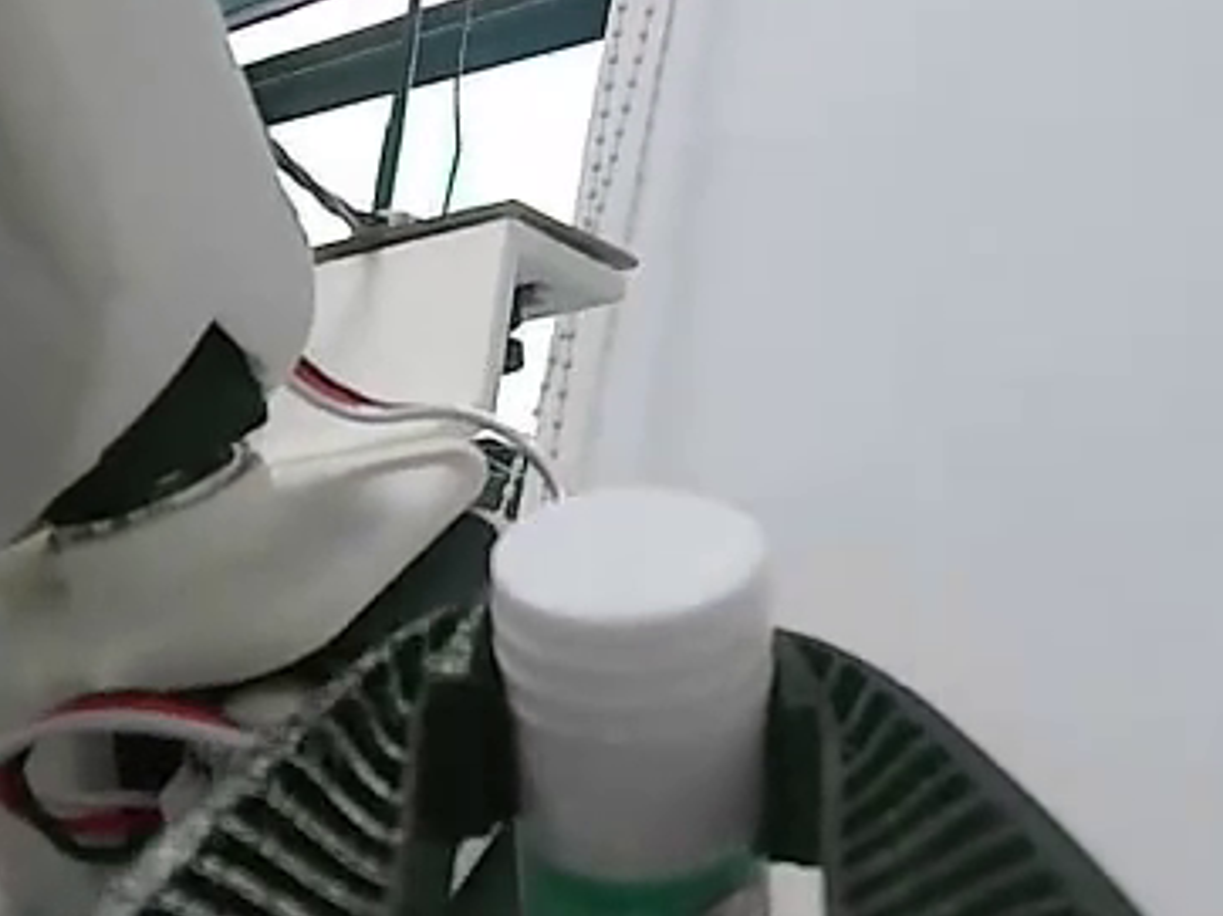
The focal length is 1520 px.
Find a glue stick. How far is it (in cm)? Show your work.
Position in the image: (633, 880)
Edges: (521, 816), (758, 816)
Size in the image = 758 - 521 = 237 px
Real size ~ 1.8 cm
Distance from the camera = focal length * real size / size in the image = 1520 * 1.8 / 237 = 11.5 cm
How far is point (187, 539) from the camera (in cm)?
15.2
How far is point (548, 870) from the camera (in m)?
0.119
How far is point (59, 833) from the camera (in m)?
0.150
